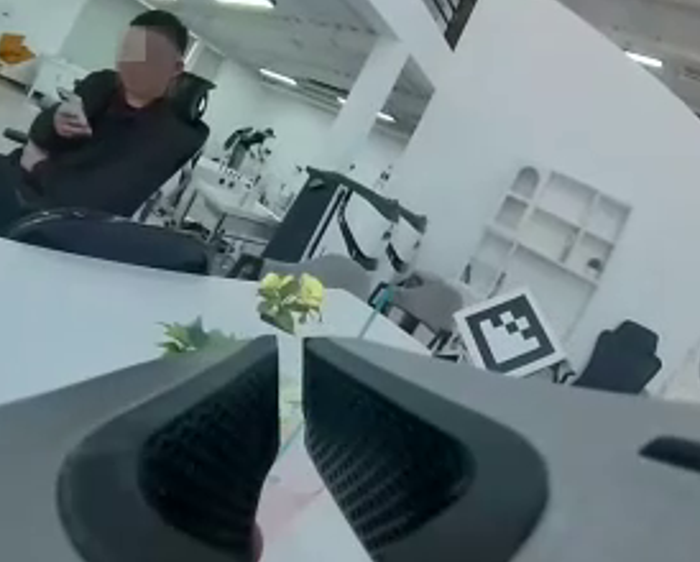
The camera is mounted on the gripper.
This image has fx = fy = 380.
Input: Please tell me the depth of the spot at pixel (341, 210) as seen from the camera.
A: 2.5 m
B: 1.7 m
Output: A: 2.5 m
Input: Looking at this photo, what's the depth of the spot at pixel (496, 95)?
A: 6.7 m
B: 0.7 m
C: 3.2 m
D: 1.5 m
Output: C: 3.2 m
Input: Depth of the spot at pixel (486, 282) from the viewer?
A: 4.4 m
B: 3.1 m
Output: B: 3.1 m
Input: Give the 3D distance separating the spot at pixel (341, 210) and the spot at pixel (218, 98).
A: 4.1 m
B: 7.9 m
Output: A: 4.1 m
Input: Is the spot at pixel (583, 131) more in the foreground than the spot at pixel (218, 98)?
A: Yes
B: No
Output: A: Yes
